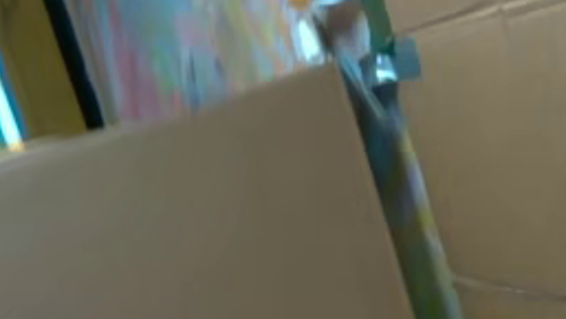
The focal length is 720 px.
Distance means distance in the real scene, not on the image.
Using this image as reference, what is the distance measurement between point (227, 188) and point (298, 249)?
0.103 meters

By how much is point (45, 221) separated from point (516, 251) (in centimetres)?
44.4

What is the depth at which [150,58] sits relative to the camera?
145.1cm

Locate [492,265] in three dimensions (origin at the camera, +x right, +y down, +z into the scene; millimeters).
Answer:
(219, 110, 732)

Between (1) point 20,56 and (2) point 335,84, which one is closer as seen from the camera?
(2) point 335,84

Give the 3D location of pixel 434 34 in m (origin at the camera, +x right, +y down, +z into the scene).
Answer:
(0.153, -0.126, 0.697)

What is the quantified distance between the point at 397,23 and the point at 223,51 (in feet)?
1.507

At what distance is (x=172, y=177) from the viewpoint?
714 mm

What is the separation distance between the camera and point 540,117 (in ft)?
1.993

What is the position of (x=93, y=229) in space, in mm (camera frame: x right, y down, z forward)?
(-171, 64, 694)

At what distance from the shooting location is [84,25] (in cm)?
178.9

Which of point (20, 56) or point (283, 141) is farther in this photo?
point (20, 56)

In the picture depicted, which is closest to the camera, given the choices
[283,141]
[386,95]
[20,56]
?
[283,141]

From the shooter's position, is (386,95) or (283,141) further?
(386,95)

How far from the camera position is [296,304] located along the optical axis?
771 mm

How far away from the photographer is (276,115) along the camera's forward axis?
0.745 metres

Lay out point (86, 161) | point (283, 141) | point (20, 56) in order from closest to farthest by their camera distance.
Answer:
point (86, 161), point (283, 141), point (20, 56)

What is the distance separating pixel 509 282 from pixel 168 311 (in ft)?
1.119

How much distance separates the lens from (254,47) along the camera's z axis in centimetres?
105.3

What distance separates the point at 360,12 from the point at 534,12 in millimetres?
256

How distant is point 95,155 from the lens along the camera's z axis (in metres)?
0.690

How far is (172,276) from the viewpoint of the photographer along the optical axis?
0.722 meters

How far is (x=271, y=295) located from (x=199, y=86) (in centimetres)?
60.3
